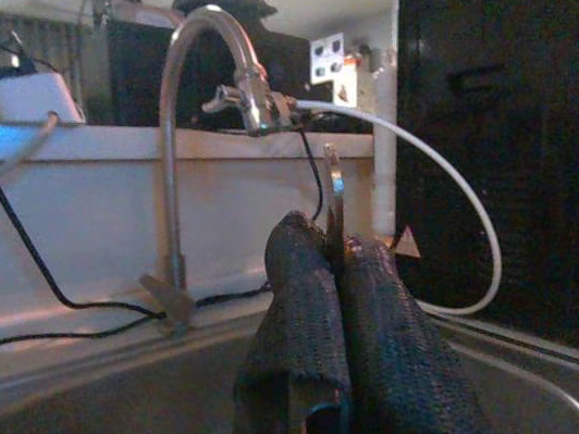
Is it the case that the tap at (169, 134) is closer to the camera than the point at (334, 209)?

No

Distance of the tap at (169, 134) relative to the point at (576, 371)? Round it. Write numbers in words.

Forty-eight centimetres

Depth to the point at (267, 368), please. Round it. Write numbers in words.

Six centimetres

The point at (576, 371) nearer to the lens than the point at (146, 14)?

Yes

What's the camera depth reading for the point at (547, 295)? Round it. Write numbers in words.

Forty-seven centimetres

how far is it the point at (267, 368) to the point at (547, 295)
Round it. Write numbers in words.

Fifty-one centimetres

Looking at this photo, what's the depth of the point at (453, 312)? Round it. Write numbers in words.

Fifty-five centimetres

